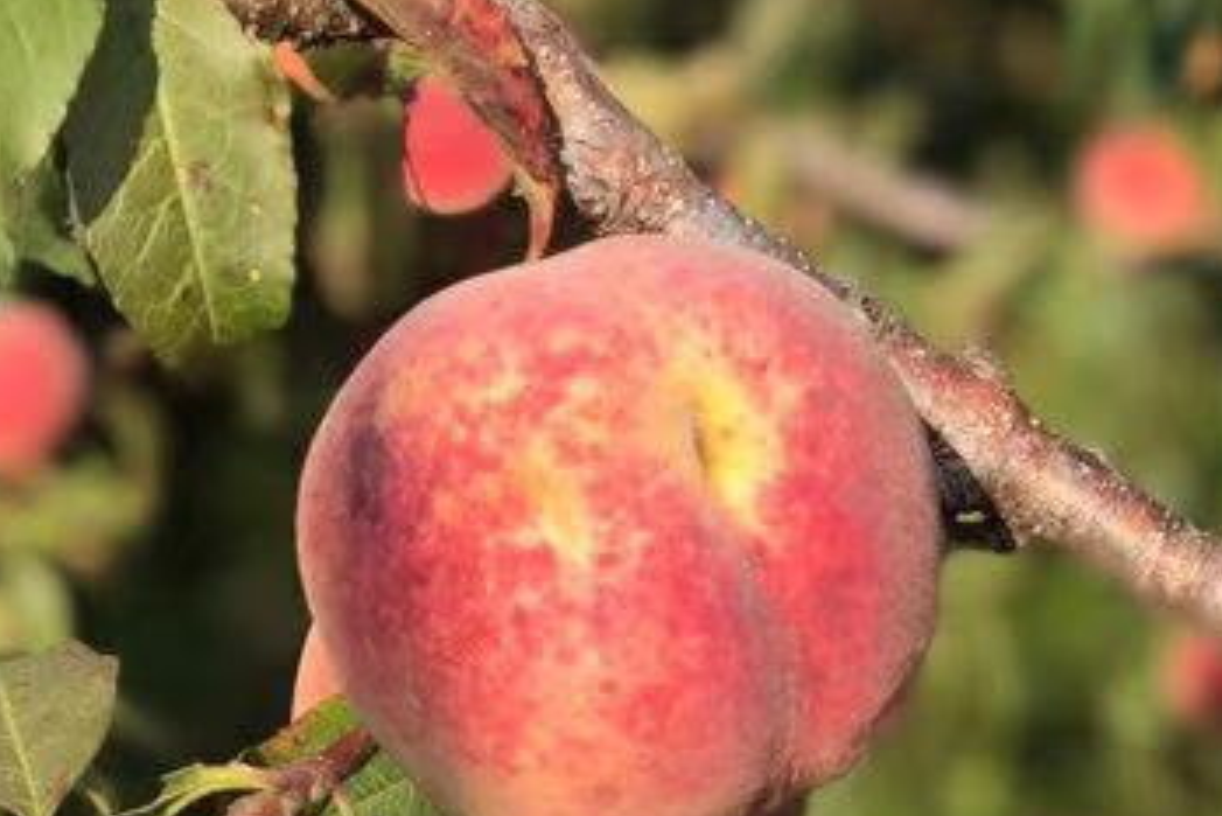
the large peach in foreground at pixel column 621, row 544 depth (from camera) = 67.4 centimetres
